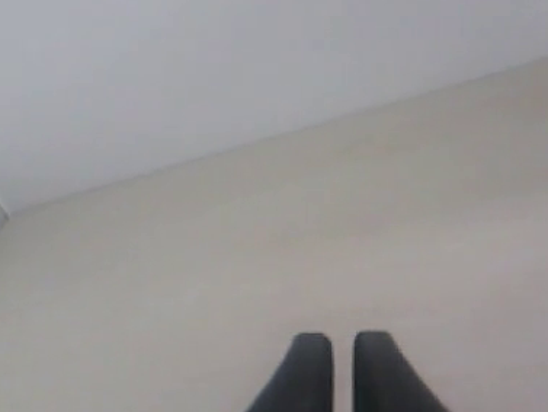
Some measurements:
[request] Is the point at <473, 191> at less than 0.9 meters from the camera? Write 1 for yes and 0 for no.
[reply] 1
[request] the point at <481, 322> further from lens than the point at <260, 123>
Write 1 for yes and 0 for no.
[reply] 0
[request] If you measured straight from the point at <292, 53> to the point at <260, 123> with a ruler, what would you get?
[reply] 0.069 meters
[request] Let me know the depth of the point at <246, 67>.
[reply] 0.591 meters
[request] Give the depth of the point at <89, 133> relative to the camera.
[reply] 0.638 meters
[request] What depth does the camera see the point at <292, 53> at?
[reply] 0.581 meters
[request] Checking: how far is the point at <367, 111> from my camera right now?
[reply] 0.601 meters
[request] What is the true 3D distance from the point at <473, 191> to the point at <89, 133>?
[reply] 0.348 meters
